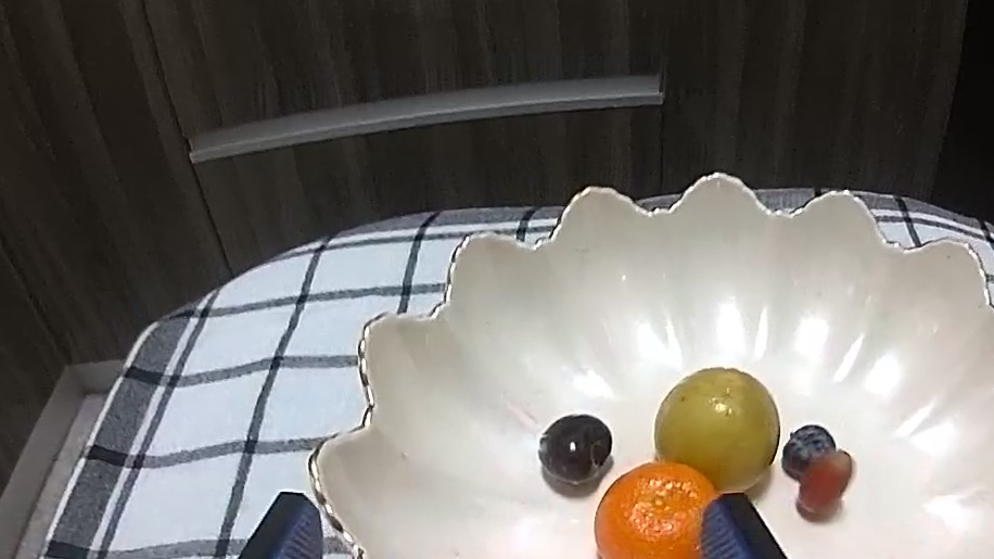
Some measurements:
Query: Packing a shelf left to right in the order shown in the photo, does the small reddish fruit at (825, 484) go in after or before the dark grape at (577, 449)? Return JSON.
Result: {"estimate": "after"}
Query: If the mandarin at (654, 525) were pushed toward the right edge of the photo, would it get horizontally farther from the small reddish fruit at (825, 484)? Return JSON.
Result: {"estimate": "no"}
